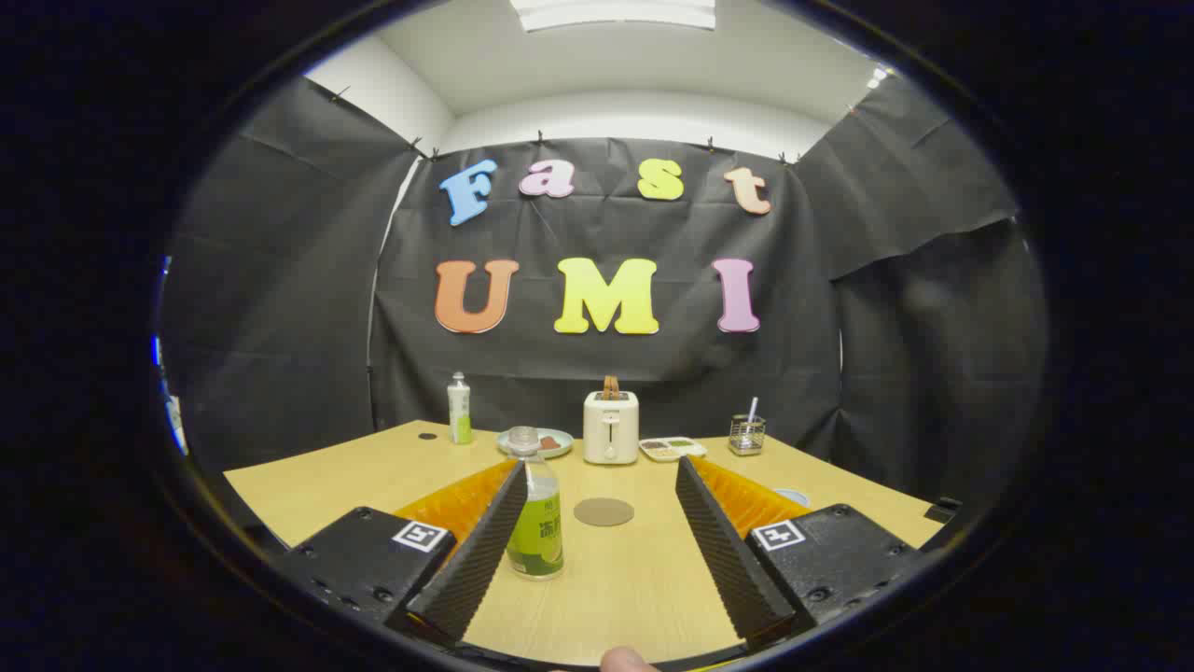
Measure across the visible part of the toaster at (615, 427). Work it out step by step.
Actual size ≈ 11.8 cm
Edge pixels: (583, 427), (638, 427)
Apparent size = 638 − 583 = 55 px
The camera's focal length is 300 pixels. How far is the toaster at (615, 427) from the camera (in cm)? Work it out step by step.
Distance from the camera = focal length × actual size / apparent size = 300 × 11.8 / 55 = 64.4 cm
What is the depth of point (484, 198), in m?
1.004
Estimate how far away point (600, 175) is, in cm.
103.0
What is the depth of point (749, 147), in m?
1.104
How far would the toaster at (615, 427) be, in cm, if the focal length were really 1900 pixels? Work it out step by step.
Distance from the camera = focal length × actual size / apparent size = 1900 × 11.8 / 55 = 407.6 cm
